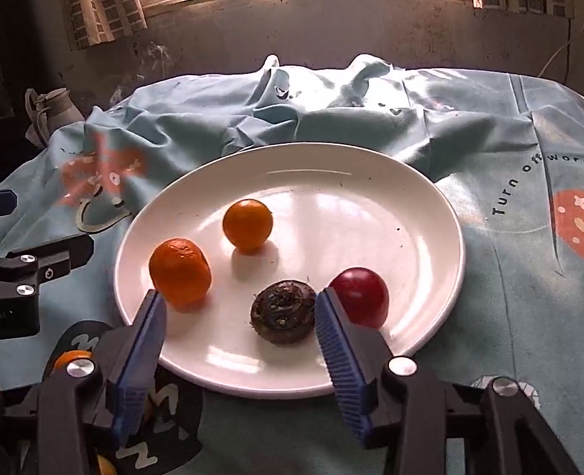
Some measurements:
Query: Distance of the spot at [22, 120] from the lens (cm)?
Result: about 122.0 cm
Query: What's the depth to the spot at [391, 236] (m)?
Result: about 0.281 m
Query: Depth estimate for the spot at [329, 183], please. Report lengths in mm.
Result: about 336 mm
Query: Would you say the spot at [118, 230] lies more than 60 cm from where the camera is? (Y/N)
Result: N
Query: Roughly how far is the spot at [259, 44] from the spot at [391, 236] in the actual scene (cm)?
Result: about 97.0 cm
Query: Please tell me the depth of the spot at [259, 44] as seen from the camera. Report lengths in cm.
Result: about 102.3 cm
